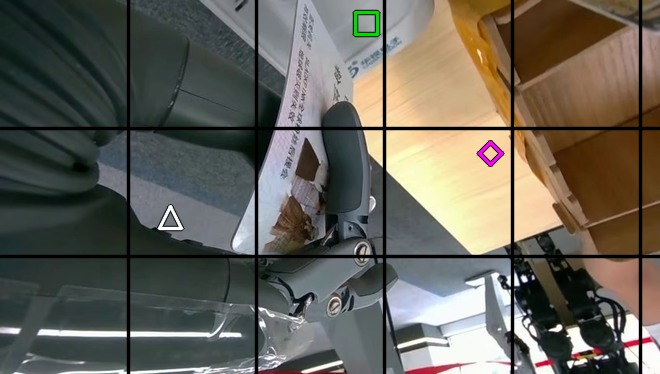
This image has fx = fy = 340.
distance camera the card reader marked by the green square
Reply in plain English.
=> By my estimate, the card reader marked by the green square is 16.6 cm from the camera.
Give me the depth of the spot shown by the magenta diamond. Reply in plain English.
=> Seen from the camera, the spot shown by the magenta diamond lies at a depth of 32.2 cm.
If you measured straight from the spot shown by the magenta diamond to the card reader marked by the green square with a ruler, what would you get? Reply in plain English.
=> The spot shown by the magenta diamond and the card reader marked by the green square sit about 21.3 cm from each other.
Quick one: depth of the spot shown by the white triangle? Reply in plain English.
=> The estimated depth of the spot shown by the white triangle from the camera is 167.3 cm.
